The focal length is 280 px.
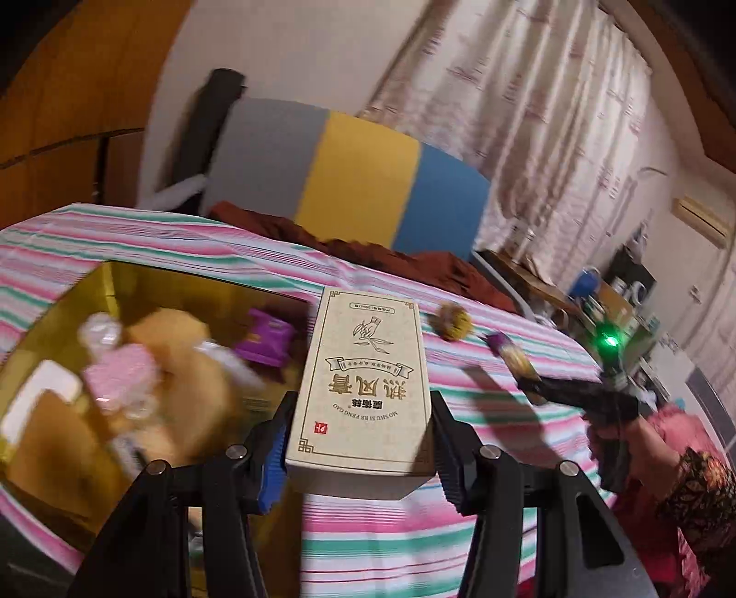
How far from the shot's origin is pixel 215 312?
29.2 centimetres

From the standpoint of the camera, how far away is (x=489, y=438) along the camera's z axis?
0.29 m

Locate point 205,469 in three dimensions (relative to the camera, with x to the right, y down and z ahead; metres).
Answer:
(-0.044, 0.042, 0.063)

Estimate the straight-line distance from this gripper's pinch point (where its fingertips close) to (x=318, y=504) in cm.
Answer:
11.7

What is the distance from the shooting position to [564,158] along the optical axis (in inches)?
39.19

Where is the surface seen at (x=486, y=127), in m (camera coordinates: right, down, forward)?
(0.596, -0.927, 1.020)

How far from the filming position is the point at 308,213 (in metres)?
0.97

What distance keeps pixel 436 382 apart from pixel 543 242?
1411 mm

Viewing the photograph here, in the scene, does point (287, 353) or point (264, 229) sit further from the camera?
point (264, 229)

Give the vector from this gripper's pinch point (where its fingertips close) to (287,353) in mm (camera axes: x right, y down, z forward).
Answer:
(-74, -3, 144)

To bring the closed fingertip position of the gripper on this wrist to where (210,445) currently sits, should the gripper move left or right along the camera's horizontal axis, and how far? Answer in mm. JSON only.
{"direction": "left", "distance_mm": 101}

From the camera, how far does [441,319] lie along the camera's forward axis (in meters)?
0.45

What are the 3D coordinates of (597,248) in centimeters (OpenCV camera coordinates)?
(180.5, -55.7, 155.5)

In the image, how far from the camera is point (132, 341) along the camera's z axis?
19.4cm

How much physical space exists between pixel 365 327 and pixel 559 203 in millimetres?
1588

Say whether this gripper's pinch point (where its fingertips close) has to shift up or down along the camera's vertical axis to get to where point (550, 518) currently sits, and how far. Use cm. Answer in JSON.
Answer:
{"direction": "down", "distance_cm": 1.7}

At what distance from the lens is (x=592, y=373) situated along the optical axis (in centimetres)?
61.7

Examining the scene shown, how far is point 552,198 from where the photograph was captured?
1.14 meters

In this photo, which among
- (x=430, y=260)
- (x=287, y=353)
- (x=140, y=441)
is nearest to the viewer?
(x=140, y=441)

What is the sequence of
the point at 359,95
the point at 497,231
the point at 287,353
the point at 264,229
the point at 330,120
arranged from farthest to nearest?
the point at 497,231 > the point at 359,95 > the point at 330,120 > the point at 264,229 > the point at 287,353

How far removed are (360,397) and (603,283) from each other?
8.691 feet

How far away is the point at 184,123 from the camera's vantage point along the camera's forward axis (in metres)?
0.88

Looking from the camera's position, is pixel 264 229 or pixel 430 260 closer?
pixel 264 229

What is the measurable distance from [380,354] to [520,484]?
0.243ft

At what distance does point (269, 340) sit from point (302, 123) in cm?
94.8

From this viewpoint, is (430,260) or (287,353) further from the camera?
(430,260)

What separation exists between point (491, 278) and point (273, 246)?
871 millimetres
